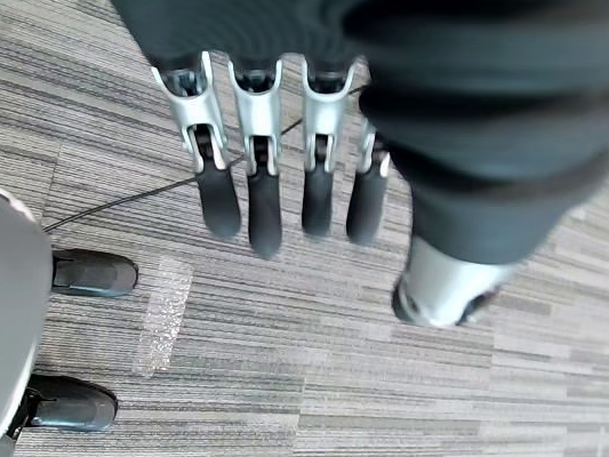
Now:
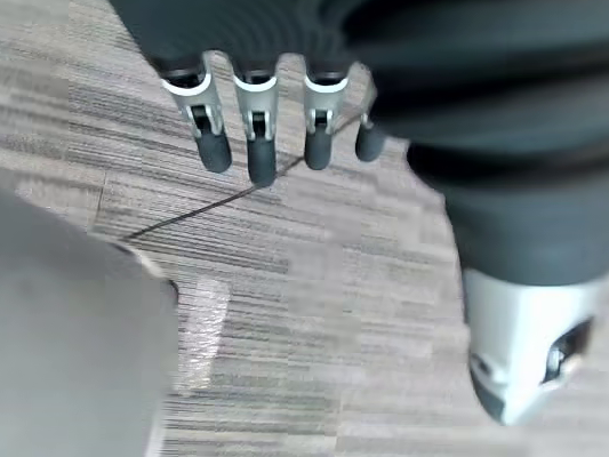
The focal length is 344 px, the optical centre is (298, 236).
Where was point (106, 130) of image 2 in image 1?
[63, 99]
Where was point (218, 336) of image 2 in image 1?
[181, 317]
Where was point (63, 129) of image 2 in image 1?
[14, 94]
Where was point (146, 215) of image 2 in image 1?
[104, 191]
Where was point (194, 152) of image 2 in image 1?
[158, 127]
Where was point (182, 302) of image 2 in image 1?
[142, 282]
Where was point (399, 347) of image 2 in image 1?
[361, 330]
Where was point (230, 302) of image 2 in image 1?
[193, 283]
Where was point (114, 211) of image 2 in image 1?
[69, 185]
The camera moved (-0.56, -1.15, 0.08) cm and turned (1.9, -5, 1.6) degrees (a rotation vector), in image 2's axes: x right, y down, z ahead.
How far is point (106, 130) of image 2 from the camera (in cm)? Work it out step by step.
Match in image 1: (63, 99)
Lens distortion: small
Without the rotation = (63, 99) rotated by (-1.9, 5, -1.6) degrees = (104, 125)
Parallax in y = 125 - 130 = -5 px, too small to triangulate
Estimated depth ≈ 56.2 cm
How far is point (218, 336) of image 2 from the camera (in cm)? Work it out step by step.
Match in image 1: (181, 317)
Lens distortion: small
Without the rotation = (181, 317) rotated by (-1.9, 5, -1.6) degrees = (215, 330)
Parallax in y = 330 - 336 = -6 px, too small to triangulate
Estimated depth ≈ 60.1 cm
